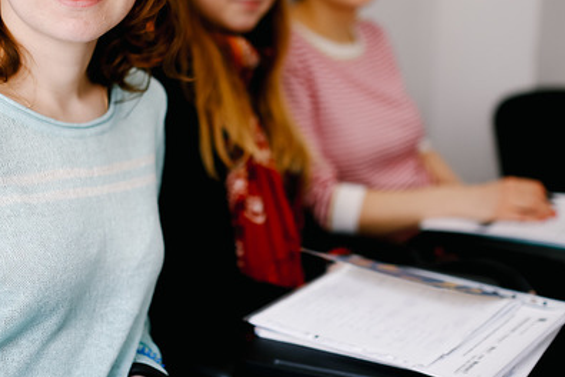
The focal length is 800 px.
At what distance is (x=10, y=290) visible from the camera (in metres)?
0.91

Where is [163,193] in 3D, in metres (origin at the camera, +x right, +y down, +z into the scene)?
(-0.19, 0.01, 1.28)

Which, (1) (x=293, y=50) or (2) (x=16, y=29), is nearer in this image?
(2) (x=16, y=29)

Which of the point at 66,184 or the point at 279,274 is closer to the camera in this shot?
the point at 66,184

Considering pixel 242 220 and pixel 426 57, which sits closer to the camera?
pixel 242 220

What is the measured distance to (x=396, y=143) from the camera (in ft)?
6.80

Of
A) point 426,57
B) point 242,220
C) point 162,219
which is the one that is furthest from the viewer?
point 426,57

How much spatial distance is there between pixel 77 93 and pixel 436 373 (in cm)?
59

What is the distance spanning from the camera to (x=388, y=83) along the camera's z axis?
2127 millimetres

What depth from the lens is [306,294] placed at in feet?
3.87

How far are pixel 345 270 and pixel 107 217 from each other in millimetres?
412

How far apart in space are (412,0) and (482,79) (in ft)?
1.24

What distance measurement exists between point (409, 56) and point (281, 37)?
3.77 feet

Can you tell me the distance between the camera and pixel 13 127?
951 mm

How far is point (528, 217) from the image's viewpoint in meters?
1.68

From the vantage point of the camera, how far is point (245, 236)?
4.92 feet

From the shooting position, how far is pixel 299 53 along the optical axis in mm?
1905

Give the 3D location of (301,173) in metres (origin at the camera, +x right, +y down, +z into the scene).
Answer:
(0.04, -0.03, 1.70)

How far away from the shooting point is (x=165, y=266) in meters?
1.27

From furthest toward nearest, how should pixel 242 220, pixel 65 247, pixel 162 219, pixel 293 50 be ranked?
1. pixel 293 50
2. pixel 242 220
3. pixel 162 219
4. pixel 65 247

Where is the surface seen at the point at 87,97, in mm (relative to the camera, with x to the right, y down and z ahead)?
(-272, -127, 1103)

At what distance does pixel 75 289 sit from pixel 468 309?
53cm

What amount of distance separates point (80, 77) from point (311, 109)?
90 cm
